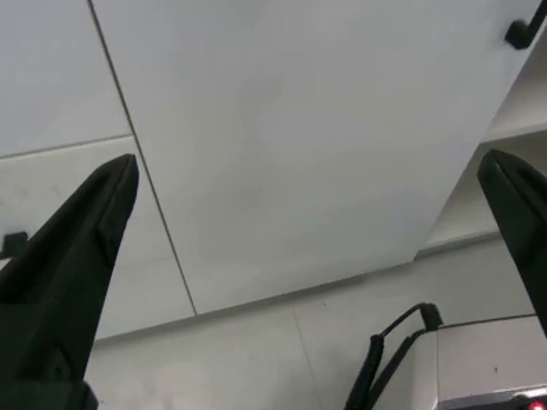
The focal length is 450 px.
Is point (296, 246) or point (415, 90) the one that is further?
point (296, 246)

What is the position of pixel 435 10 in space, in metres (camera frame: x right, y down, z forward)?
(0.133, -0.160, 0.363)

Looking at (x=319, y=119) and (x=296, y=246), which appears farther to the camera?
(x=296, y=246)

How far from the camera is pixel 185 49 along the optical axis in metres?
0.333

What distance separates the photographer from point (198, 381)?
2.598 ft

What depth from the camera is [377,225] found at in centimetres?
65.5

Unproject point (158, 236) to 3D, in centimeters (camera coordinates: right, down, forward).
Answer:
(-13.4, 3.7, 52.7)

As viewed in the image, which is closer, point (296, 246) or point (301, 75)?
point (301, 75)

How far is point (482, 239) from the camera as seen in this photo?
37.32 inches

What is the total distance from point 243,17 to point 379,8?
0.108 metres

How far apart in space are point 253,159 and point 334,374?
0.507 meters

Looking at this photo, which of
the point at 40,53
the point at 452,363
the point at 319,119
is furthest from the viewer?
the point at 452,363

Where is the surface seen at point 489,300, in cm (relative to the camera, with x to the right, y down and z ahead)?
(42.5, 18.8, 88.1)

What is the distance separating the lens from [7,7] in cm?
27.9

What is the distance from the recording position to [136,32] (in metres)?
0.312

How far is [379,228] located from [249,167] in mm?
278

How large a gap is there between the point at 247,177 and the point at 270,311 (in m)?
0.446

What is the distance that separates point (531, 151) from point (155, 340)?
83.6cm

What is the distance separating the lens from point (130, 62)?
0.331 metres

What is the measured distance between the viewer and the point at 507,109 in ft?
1.970

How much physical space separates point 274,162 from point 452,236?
1.588 ft

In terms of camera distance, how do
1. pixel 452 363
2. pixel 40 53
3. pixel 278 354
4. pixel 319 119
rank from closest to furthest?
1. pixel 40 53
2. pixel 319 119
3. pixel 452 363
4. pixel 278 354

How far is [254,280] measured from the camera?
27.33 inches
